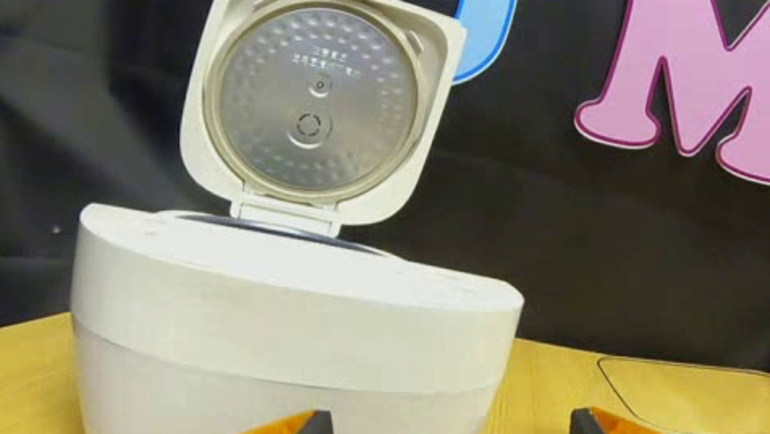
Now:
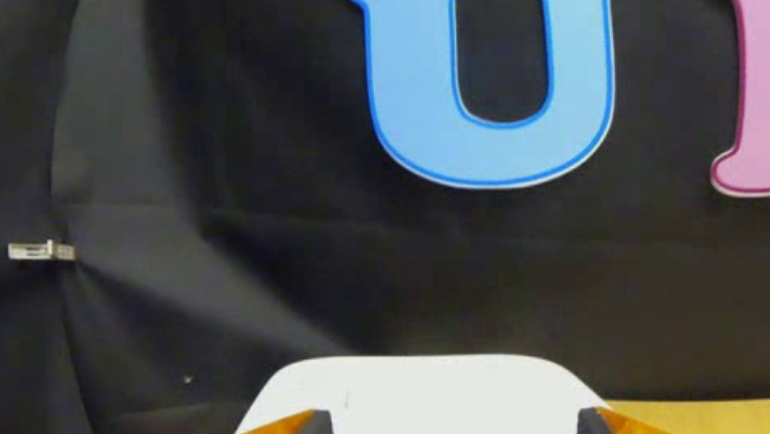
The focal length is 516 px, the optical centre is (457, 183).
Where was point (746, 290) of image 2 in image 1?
[581, 227]
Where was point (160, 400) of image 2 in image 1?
[25, 246]
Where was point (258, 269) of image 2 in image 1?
[149, 134]
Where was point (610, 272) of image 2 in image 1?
[463, 184]
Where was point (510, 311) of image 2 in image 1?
hidden
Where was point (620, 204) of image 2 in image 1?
[485, 124]
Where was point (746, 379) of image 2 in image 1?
[568, 317]
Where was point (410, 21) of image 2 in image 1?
out of view
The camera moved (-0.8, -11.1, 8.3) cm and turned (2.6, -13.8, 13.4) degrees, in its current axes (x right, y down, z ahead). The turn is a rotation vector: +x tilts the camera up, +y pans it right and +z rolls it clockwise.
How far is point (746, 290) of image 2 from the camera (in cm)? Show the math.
Same point in image 1: (581, 227)
Lens distortion: too large to triangulate
Estimated depth ≈ 55.3 cm
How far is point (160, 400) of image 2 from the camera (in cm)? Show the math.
Same point in image 1: (25, 246)
Lens distortion: too large to triangulate
Estimated depth ≈ 68.2 cm
